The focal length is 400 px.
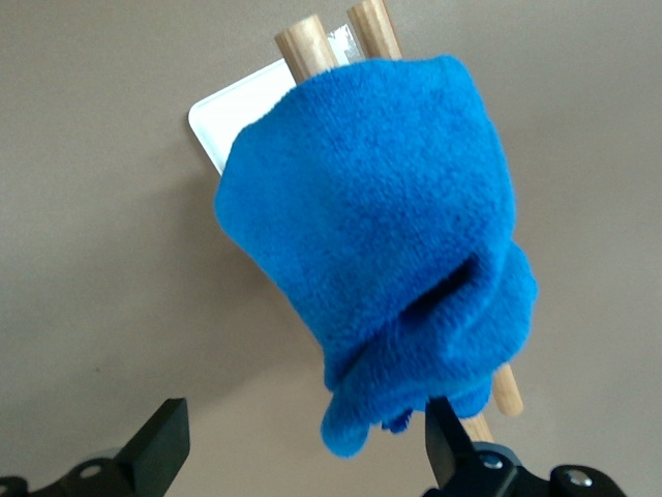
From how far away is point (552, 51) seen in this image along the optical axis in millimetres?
316

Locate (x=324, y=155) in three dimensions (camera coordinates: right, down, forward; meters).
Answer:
(-0.003, -0.027, 0.113)

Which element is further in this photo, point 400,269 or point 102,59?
point 102,59

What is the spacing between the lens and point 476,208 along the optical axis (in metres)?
0.11

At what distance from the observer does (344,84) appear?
0.374 feet

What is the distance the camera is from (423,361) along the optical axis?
10.3 centimetres

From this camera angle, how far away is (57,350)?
0.759 ft

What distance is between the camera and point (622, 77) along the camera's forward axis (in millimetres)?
349

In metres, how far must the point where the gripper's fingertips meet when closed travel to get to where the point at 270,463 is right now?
0.17

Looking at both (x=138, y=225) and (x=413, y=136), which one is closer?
(x=413, y=136)

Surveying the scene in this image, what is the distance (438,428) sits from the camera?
0.423ft

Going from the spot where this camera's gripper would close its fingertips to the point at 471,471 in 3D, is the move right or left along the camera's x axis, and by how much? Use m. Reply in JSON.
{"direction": "right", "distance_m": 0.045}

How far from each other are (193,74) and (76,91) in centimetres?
6.1

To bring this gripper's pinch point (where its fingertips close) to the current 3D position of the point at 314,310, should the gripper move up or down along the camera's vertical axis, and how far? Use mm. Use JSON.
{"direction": "up", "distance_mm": 45}

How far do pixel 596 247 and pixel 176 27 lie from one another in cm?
39.7

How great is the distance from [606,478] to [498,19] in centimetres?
30.4

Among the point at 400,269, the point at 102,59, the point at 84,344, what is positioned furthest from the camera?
the point at 84,344

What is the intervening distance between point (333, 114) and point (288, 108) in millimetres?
16

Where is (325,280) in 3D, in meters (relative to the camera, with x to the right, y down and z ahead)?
(-0.003, 0.008, 0.117)

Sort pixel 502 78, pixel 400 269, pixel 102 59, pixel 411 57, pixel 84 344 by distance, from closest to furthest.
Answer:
pixel 400 269 → pixel 102 59 → pixel 84 344 → pixel 411 57 → pixel 502 78

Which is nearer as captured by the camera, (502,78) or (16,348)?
(16,348)

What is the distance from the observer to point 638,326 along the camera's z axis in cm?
43.7

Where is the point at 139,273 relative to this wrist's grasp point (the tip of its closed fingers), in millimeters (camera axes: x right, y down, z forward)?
(-106, -50, 75)

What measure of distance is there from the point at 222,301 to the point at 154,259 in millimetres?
50

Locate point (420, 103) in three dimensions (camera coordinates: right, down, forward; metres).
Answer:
(0.026, -0.046, 0.122)

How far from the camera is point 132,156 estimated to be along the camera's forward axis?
0.23 m

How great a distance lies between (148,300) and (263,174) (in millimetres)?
153
